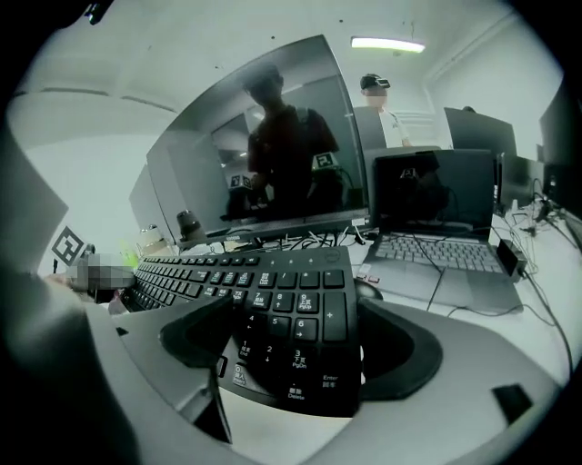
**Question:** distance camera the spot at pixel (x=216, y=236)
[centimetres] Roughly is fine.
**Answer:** 35 centimetres.

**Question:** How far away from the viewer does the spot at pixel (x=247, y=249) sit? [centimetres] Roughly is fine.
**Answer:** 47 centimetres.

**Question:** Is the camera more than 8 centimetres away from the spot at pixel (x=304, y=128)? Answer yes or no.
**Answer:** Yes.

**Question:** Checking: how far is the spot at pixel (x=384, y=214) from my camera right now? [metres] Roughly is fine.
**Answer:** 0.36 metres.

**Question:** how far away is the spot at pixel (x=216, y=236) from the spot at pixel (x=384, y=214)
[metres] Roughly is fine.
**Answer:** 0.49 metres.

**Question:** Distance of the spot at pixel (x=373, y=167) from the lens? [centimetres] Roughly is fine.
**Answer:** 34 centimetres.

